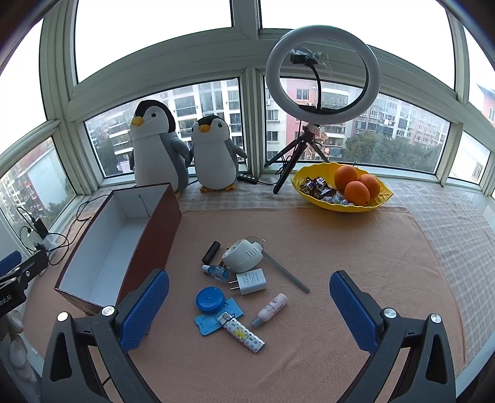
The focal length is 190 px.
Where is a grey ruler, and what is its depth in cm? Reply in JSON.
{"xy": [288, 274], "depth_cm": 33.7}
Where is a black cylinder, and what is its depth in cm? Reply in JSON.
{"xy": [211, 252], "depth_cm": 37.4}
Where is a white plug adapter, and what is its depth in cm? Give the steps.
Position in the image: (251, 281)
Edges: (245, 272), (250, 293)
Size in pixels = sqrt((250 - 245)^2 + (293 - 272)^2) = 22 px
Actual size ≈ 3.8 cm
Distance = focal length * actual size / size in pixels = 190 * 3.8 / 22 = 32.8 cm
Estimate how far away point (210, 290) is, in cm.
30.8
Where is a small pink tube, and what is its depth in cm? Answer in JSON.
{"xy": [270, 310], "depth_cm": 27.4}
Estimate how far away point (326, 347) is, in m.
0.23
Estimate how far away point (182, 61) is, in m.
0.35
